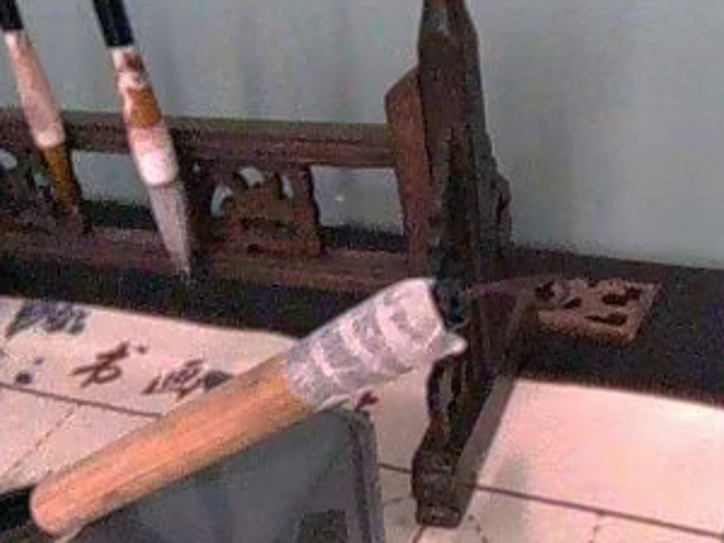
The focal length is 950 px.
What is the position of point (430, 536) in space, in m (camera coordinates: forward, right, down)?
(0.289, 0.021, 0.080)

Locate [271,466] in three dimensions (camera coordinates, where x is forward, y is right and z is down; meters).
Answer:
(0.238, -0.021, 0.047)

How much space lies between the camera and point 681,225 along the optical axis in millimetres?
384

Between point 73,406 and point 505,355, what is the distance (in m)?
0.168

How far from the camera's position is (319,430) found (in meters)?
0.244

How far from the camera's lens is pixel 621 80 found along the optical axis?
1.190 ft

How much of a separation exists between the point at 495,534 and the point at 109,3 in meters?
0.194

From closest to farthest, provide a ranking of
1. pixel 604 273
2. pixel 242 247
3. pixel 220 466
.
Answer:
1. pixel 220 466
2. pixel 242 247
3. pixel 604 273

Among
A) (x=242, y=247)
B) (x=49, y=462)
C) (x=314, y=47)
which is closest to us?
(x=242, y=247)

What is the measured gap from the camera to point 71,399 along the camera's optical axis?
38.3 centimetres

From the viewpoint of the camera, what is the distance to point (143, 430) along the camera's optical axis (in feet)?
0.649

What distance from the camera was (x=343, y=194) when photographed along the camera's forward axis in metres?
0.453

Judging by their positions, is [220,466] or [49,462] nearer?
[220,466]

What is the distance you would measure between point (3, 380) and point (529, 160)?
0.760 feet

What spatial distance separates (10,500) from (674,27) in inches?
10.54

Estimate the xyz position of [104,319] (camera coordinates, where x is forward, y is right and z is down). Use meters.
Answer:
(0.425, -0.108, 0.020)

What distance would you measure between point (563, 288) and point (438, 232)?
0.427 feet

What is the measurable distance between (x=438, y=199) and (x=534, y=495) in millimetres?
100

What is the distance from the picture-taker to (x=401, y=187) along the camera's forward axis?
284 millimetres

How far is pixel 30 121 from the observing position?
12.81 inches

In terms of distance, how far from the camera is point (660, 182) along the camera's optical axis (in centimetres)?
37.8

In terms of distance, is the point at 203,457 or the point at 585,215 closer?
the point at 203,457

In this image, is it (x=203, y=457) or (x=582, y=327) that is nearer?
(x=203, y=457)
